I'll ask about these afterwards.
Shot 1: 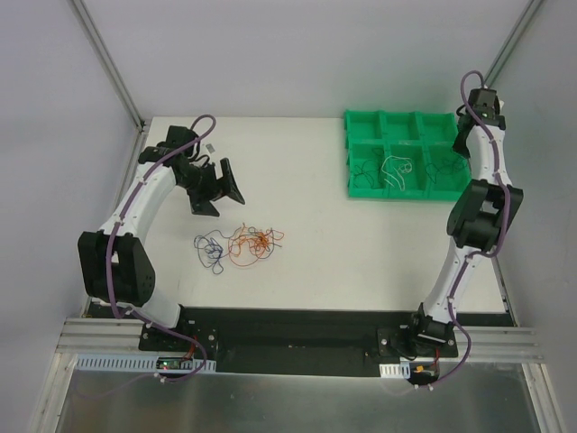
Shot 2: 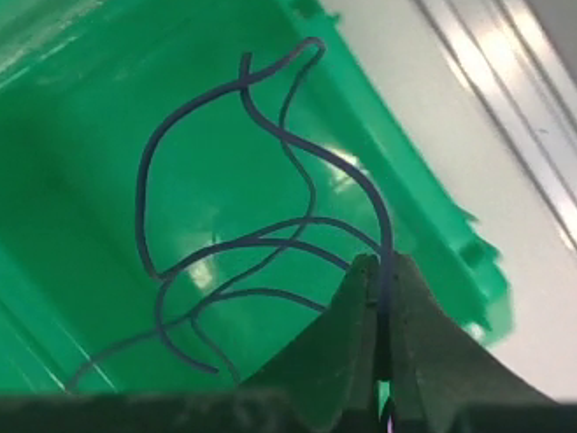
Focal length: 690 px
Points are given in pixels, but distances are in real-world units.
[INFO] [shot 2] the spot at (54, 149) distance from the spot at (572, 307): 8.8 inches.
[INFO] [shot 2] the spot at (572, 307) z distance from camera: 11.5 inches.
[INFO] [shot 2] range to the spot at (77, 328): 8.3 inches.
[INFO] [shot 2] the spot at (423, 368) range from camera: 3.3 inches.
